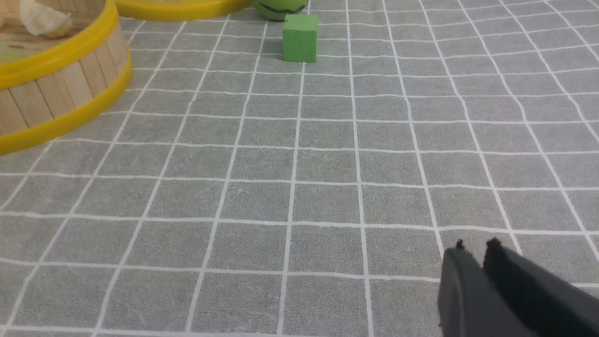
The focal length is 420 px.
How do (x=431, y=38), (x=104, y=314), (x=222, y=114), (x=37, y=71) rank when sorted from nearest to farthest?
(x=104, y=314) < (x=37, y=71) < (x=222, y=114) < (x=431, y=38)

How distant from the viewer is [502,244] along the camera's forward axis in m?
0.274

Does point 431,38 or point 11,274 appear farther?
point 431,38

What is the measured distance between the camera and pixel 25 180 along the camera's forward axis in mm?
315

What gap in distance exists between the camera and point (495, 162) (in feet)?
1.096

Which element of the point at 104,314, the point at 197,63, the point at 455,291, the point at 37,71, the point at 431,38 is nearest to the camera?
the point at 455,291

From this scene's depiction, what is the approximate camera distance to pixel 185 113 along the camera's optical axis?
0.380m

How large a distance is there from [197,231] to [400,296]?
0.442 feet

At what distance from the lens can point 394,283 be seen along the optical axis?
9.91 inches

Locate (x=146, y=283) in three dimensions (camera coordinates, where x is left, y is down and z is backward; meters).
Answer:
(0.095, 0.063, -0.250)

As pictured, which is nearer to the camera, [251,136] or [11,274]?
[11,274]

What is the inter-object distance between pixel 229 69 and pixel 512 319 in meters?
0.401

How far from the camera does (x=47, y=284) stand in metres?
0.249

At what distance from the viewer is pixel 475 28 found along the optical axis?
51.8 centimetres

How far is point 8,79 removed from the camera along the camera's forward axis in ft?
0.995

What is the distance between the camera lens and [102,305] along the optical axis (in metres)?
0.240

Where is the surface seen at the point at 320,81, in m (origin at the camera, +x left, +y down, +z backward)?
(-0.012, -0.095, -0.424)

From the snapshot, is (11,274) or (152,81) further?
(152,81)

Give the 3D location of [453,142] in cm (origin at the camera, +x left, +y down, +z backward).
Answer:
(-12.1, -2.8, -35.2)

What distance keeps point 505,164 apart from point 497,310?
276 mm

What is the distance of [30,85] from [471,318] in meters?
0.347

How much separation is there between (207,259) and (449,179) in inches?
7.25

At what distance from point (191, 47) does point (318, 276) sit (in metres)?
0.327
